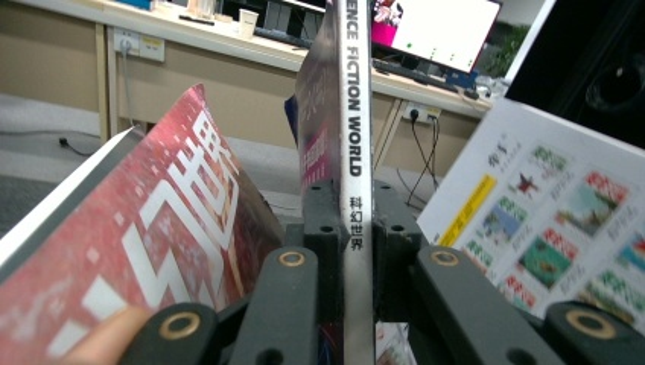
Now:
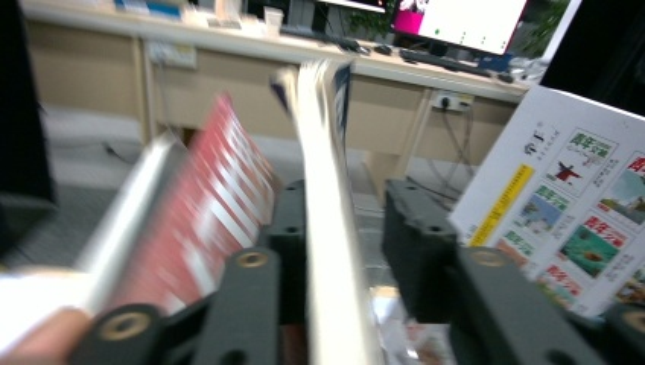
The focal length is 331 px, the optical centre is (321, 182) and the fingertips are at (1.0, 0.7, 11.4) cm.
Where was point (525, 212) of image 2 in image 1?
[487, 222]
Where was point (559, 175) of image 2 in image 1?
[519, 187]
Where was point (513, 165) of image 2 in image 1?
[477, 175]
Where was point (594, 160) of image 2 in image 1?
[551, 173]
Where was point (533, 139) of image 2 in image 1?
[497, 150]
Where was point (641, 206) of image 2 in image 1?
[594, 219]
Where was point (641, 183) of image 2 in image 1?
[594, 196]
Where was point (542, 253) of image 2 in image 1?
[501, 263]
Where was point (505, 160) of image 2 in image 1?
[470, 170]
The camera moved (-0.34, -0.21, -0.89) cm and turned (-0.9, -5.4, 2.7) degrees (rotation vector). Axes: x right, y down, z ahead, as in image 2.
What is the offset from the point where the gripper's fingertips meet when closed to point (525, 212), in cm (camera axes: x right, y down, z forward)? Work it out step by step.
Match in image 1: (487, 222)
Lens distortion: small
Without the rotation = (487, 222) rotated by (0.9, 5.4, -2.7) degrees = (529, 210)
Shift in x = 529 - 525 = 4 px, too small to triangulate
Depth ~ 21.4 cm
Right of the camera = (x - centre x) * depth / focal length = (525 - 321) * 21.4 / 331 = 13.2 cm
Down from the camera = (y - centre y) * depth / focal length = (212 - 182) * 21.4 / 331 = 1.9 cm
From the fingertips = (right, down, depth) - fingertips = (13.2, 1.9, 21.4) - (1.0, 0.7, 11.4) = (12.2, 1.2, 10.0) cm
Is that point where the fingertips would close? no
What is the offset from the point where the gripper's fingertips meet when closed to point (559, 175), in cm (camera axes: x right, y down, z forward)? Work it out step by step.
Match in image 1: (519, 187)
Lens distortion: small
Without the rotation = (519, 187) rotated by (0.9, 5.4, -2.7) degrees = (564, 171)
Shift in x = 564 - 559 = 5 px, too small to triangulate
Depth ~ 19.8 cm
Right of the camera = (x - centre x) * depth / focal length = (559 - 321) * 19.8 / 331 = 14.2 cm
Down from the camera = (y - centre y) * depth / focal length = (175 - 182) * 19.8 / 331 = -0.4 cm
From the fingertips = (right, down, depth) - fingertips = (14.2, -0.4, 19.8) - (1.0, 0.7, 11.4) = (13.2, -1.1, 8.4) cm
Is that point where the fingertips would close? no
